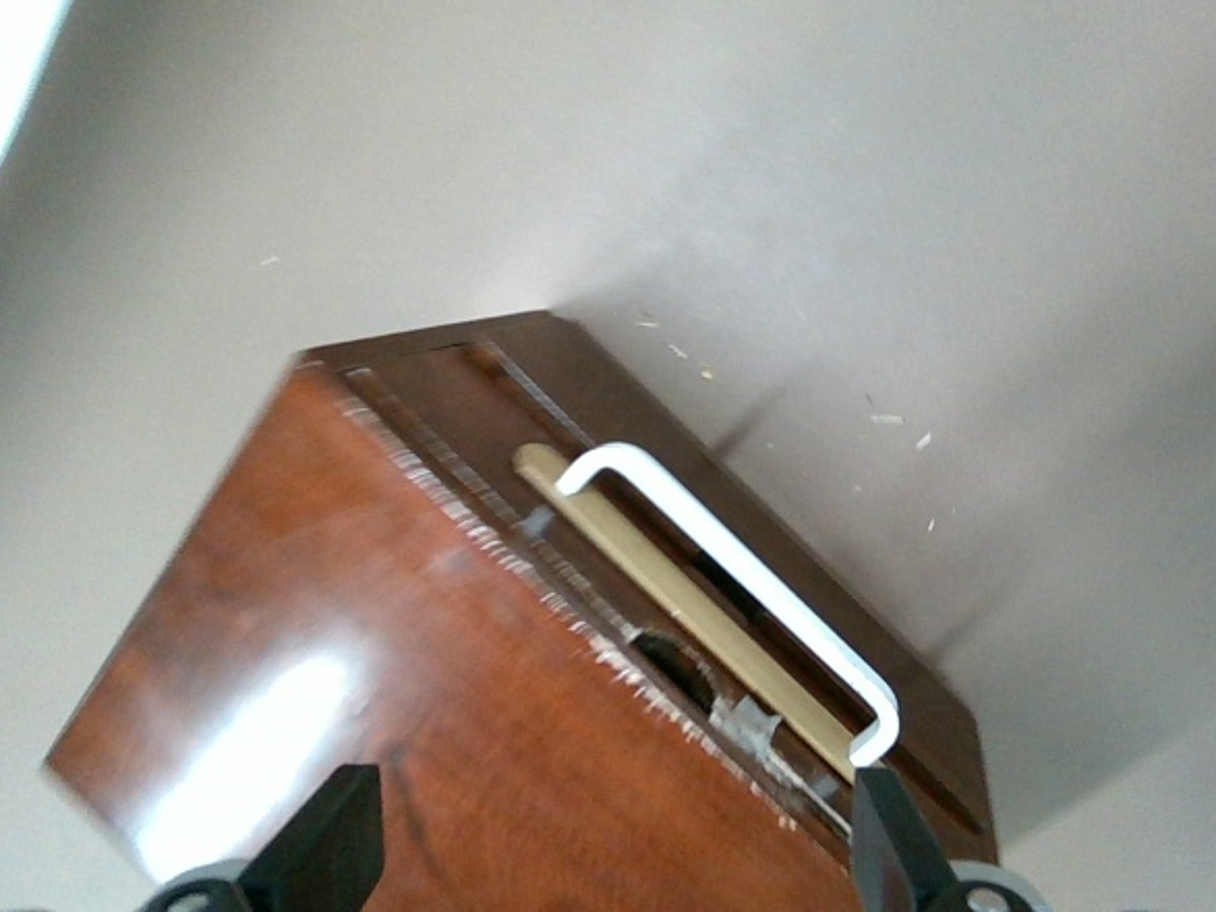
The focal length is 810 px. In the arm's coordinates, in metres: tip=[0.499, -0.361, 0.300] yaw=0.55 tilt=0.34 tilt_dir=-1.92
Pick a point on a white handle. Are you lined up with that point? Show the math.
White handle: pixel (637, 465)
Where the gripper would land: (797, 434)
Gap right in the picture ≈ -0.044 m
Gap up in the picture ≈ 0.024 m, after correcting for the viewing angle (in raw pixels, the point is below the landing spot)
Picture right, in the arm's axes = (cos(yaw), sin(yaw)) = (cos(0.55), sin(0.55)) = (0.853, 0.523)
Picture up, in the arm's axes = (-sin(yaw), cos(yaw)) = (-0.523, 0.853)
Move = gap right × picture right + gap up × picture up = -0.044 × (0.853, 0.523) + 0.024 × (-0.523, 0.853) = (-0.050, -0.003) m
Target = tip + move = (0.499, -0.361) + (-0.050, -0.003) = (0.449, -0.364) m
Distance to move = √((-0.050)² + (-0.003)²) = 0.050 m
Lined up (within 0.02 m)? 0.050 ≥ 0.02, so no
